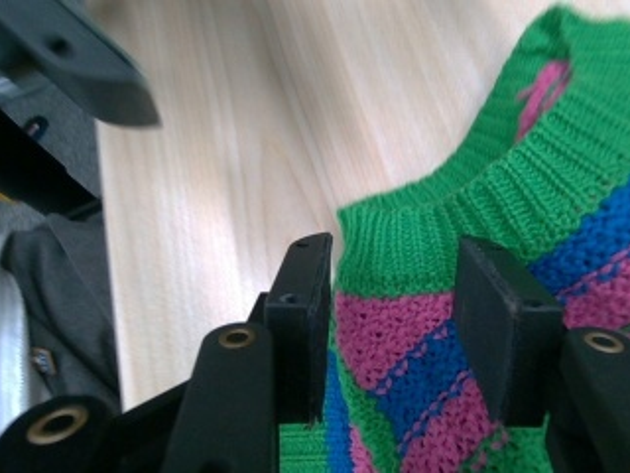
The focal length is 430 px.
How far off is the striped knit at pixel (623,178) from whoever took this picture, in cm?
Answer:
9.8 cm
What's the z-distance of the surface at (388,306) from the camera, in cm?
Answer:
10.4 cm
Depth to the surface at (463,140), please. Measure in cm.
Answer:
14.0 cm
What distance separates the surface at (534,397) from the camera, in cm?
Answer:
6.7 cm
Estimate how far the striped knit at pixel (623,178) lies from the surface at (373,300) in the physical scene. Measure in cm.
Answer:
6.8 cm
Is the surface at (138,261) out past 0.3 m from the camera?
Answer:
no
